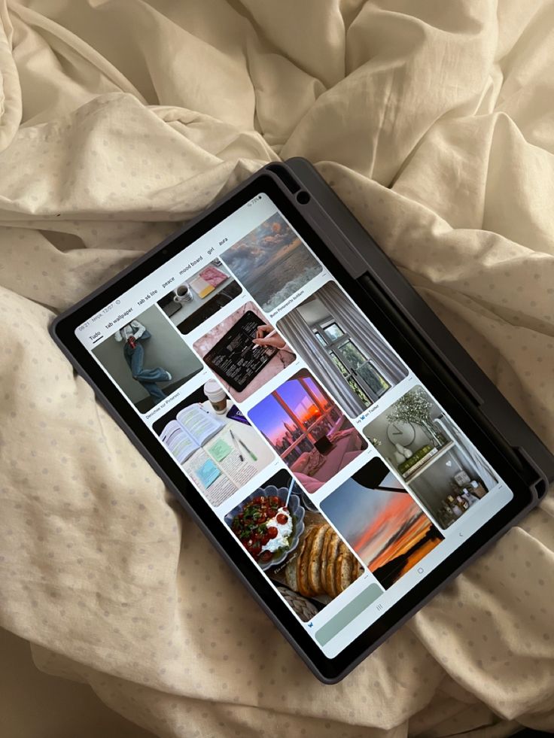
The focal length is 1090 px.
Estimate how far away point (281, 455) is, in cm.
58.5
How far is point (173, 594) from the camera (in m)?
0.58
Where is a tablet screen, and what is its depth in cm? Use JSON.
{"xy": [293, 420], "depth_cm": 58.7}
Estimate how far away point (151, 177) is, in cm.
61.7
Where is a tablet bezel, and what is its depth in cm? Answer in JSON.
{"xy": [201, 505], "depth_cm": 58.3}
